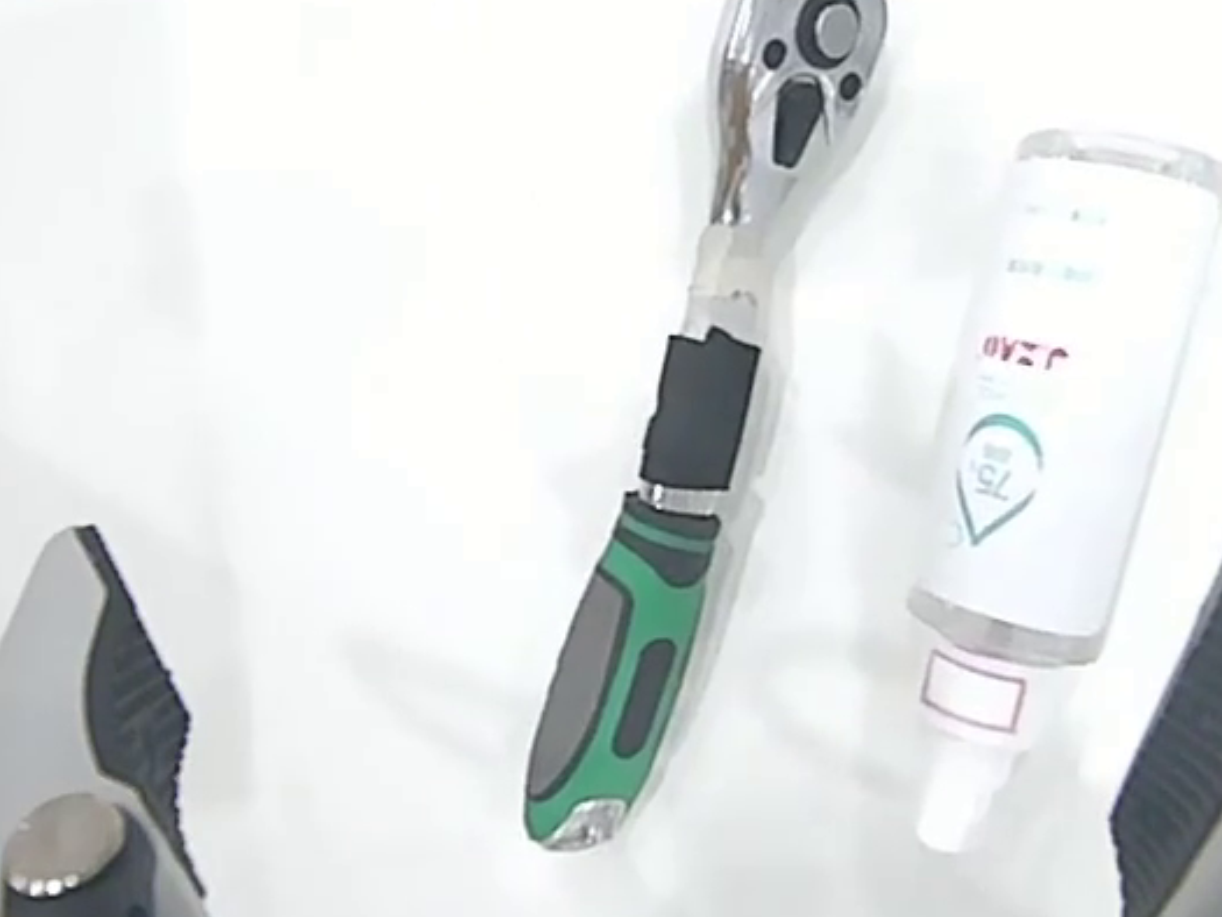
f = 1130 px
Prompt: Is the ratchet wrench at pixel (718, 399)'s pixel column index in the image higher than the small white spray bottle at pixel (1064, 399)'s?
Options: yes | no
Response: no

Prompt: If the ratchet wrench at pixel (718, 399) shifted slightly left in the frame, would the horizontal distance between the ratchet wrench at pixel (718, 399) and the small white spray bottle at pixel (1064, 399) shrink?
Options: no | yes
Response: no

